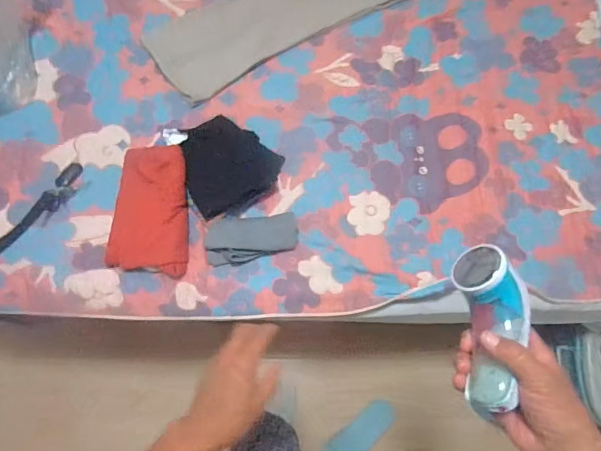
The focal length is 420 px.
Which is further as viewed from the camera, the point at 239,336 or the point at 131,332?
the point at 131,332

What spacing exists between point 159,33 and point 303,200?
0.543m

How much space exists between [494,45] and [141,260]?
3.257ft

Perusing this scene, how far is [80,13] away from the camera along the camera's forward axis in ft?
3.283

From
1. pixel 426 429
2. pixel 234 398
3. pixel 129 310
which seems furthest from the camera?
pixel 426 429

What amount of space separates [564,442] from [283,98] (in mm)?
834

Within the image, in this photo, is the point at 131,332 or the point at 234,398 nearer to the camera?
the point at 234,398

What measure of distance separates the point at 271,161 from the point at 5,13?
68.7 centimetres

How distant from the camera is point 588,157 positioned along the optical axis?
0.961 metres

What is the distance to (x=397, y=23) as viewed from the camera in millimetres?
1071

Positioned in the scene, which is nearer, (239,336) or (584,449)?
(584,449)

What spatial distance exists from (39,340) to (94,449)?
0.430 metres

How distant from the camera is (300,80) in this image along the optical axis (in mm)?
991

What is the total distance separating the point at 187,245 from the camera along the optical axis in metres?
0.851

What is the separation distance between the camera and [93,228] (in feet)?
2.826

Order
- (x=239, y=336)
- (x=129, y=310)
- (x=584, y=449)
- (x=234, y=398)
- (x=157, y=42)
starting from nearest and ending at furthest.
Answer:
1. (x=584, y=449)
2. (x=234, y=398)
3. (x=239, y=336)
4. (x=129, y=310)
5. (x=157, y=42)

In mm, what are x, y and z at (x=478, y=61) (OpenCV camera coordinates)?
(448, -414, 1057)

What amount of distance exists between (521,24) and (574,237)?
0.578 metres

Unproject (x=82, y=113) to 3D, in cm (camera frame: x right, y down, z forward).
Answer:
(-48.8, -25.2, 93.8)

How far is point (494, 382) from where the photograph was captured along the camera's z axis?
380 mm

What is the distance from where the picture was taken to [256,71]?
1.002m

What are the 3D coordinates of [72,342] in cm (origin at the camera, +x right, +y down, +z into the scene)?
(-76.1, 39.1, 140.4)

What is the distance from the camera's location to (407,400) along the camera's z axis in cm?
121.8
